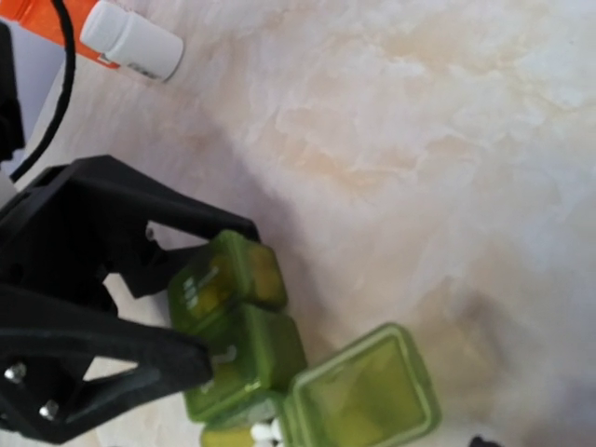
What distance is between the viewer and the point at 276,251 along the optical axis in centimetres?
18.0

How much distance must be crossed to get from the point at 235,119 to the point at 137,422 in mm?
155

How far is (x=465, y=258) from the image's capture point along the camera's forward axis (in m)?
0.126

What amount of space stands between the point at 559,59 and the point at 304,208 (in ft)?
0.324

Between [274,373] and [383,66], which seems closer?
[274,373]

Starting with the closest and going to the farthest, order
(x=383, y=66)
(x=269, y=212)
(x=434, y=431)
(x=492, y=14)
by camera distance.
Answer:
1. (x=434, y=431)
2. (x=492, y=14)
3. (x=383, y=66)
4. (x=269, y=212)

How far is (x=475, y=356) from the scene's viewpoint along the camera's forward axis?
117mm

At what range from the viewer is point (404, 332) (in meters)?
0.115

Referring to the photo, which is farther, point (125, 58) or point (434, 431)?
point (125, 58)

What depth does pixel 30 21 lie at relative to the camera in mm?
310

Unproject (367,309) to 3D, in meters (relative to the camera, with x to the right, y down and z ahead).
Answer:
(0.023, 0.026, 0.144)

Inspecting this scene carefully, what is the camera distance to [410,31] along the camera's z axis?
162 mm

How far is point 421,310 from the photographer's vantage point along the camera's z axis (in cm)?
13.1

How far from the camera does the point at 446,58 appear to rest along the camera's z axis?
148 mm

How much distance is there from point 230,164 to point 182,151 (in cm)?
4.8

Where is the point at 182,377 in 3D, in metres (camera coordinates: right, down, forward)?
(-0.033, 0.046, 0.137)

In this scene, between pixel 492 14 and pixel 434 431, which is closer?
pixel 434 431

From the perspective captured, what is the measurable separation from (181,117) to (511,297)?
0.682ft

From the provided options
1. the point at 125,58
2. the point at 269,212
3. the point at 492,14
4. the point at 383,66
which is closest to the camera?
the point at 492,14

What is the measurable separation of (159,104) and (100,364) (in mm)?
162

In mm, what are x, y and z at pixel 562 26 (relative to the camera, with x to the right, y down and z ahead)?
(78, -57, 121)

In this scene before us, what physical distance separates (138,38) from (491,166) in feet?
0.728

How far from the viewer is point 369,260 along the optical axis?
0.149 metres
